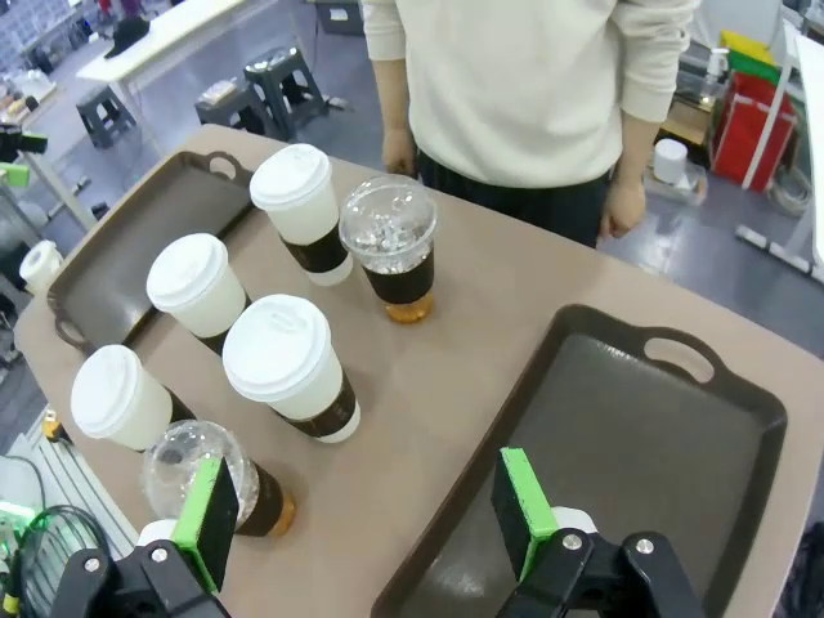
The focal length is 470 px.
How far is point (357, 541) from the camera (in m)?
0.41
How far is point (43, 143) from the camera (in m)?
0.42
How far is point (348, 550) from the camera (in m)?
0.41
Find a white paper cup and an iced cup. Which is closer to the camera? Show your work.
White paper cup: pixel (41, 263), depth ≈ 149.9 cm
Iced cup: pixel (390, 213), depth ≈ 40.2 cm
Depths: 40.2 < 149.9
Answer: iced cup
